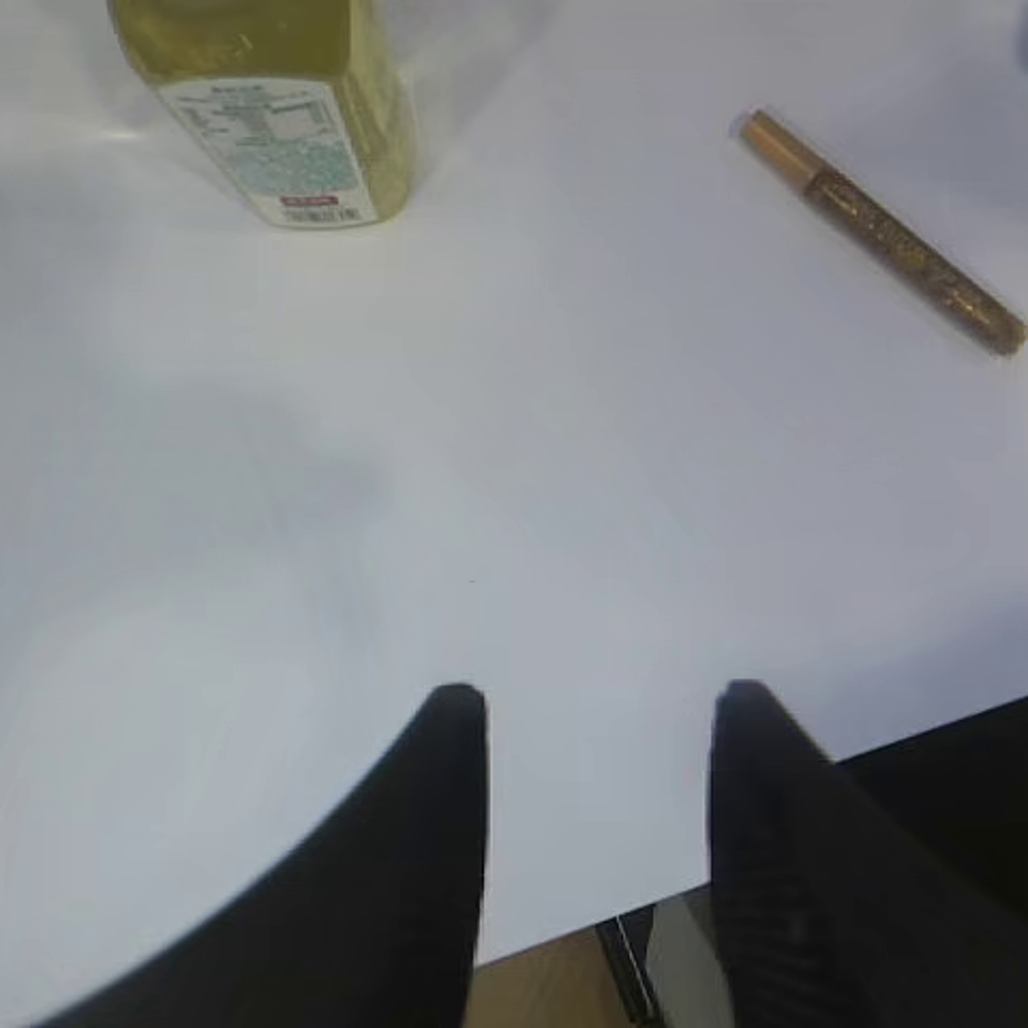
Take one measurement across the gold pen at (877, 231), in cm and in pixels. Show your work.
True size ~ 13.0 cm
Edge pixels: (744, 123), (1020, 346)
Size in the image = sqrt((1020 - 744)**2 + (346 - 123)**2) = 355 px
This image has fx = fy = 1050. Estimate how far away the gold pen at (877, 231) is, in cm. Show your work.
Distance from the camera = focal length * true size / size in the image = 1050 * 13.0 / 355 = 38.5 cm
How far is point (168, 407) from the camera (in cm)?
38.8
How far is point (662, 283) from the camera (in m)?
0.396
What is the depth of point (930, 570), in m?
0.394
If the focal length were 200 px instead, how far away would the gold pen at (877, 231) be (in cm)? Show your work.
Distance from the camera = focal length * true size / size in the image = 200 * 13.0 / 355 = 7.3 cm
